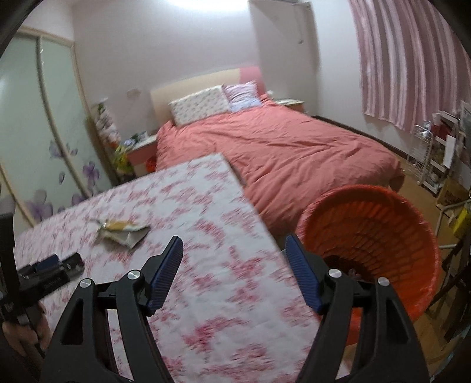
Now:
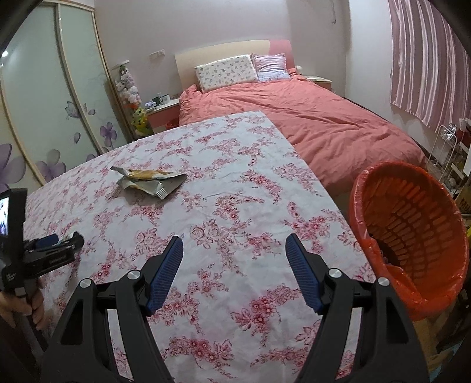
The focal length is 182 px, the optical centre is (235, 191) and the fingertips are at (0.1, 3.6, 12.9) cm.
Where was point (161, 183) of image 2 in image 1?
[130, 234]
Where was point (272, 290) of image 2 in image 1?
[211, 320]
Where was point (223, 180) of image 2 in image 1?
[179, 229]
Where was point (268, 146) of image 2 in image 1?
[219, 193]
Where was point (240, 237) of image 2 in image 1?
[189, 278]
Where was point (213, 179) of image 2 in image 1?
[171, 228]
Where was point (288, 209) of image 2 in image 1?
[229, 252]
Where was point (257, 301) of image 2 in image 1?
[199, 328]
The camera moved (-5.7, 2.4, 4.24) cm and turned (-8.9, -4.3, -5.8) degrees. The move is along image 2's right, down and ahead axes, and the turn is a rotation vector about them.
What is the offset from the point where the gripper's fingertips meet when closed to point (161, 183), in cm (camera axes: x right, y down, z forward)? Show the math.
Match in image 1: (130, 234)
Lens distortion: too large to triangulate
Depth by eye ≈ 24.2 cm
Right of the camera ≈ -10.5 cm
Down from the camera ≈ -1.1 cm
Offset = (right, down, depth) - fingertips = (-10.5, -1.1, 24.2) - (0.1, 3.6, 12.9) = (-10.6, -4.7, 11.3) cm
If I closed now, would that point be between the fingertips? no
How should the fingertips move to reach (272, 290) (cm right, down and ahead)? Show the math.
Match in image 1: (211, 320)
Lens distortion: too large to triangulate
Depth by eye ≈ 13.8 cm
Right of the camera ≈ 3.1 cm
Down from the camera ≈ 8.5 cm
Offset = (right, down, depth) - fingertips = (3.1, 8.5, 13.8) - (0.1, 3.6, 12.9) = (3.0, 4.9, 0.9) cm
If I closed now, would that point be between the fingertips? no
